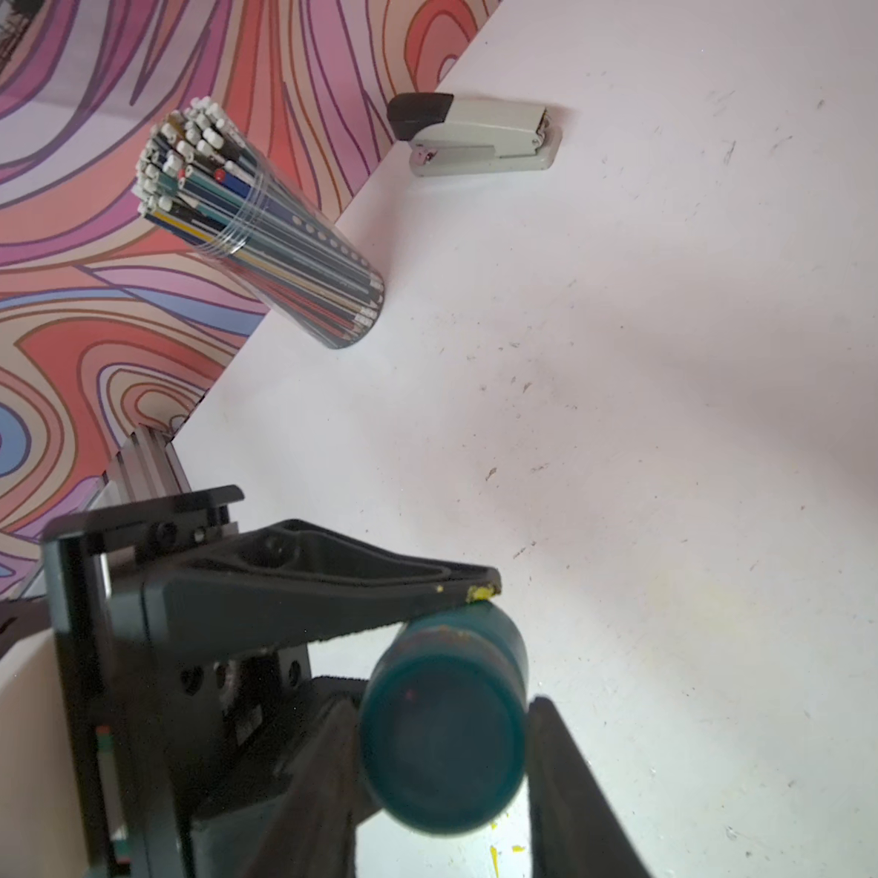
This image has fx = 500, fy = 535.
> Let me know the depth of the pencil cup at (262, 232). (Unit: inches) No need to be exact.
14in.
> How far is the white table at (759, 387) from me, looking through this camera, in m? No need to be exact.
0.29m.
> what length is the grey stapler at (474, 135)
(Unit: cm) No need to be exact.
15cm.
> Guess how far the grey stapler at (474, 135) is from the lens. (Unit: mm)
414mm.
